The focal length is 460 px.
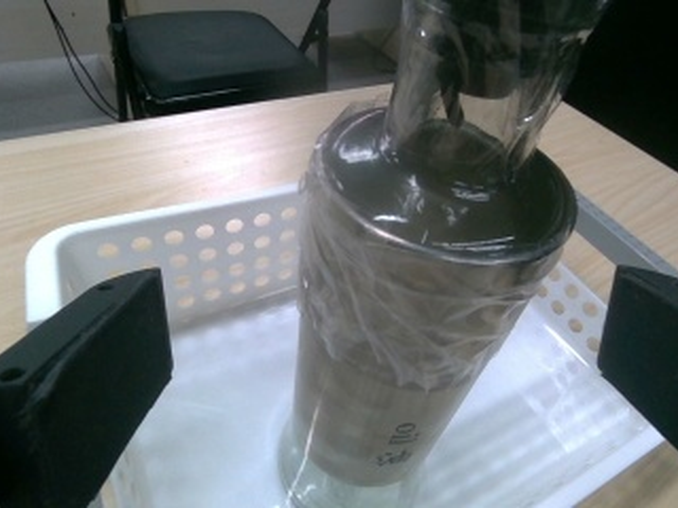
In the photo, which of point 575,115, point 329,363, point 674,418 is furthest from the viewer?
point 575,115

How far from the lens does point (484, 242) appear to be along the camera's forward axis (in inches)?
3.17

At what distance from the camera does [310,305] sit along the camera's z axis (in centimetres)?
11.1

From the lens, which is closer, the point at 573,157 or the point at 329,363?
the point at 329,363

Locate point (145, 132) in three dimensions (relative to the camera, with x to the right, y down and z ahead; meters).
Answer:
(-0.158, -0.099, 0.373)

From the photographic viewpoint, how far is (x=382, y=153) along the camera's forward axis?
90mm

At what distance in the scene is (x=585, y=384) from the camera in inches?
10.04

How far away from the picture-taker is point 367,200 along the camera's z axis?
0.084 m

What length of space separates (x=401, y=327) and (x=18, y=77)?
155.7 centimetres

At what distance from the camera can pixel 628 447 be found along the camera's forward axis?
15.4 centimetres

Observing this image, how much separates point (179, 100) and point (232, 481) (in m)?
0.835

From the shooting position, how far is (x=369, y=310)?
0.307 ft

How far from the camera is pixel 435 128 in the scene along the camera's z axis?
0.262 ft

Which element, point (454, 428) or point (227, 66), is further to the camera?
point (227, 66)

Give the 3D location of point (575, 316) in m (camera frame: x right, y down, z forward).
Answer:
(0.136, 0.036, 0.264)

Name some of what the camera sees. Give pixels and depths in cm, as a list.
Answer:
- bottle [420,318]: 8.9 cm
- basket [102,242]: 19.5 cm

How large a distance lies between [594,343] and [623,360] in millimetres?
196

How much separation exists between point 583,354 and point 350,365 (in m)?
0.210
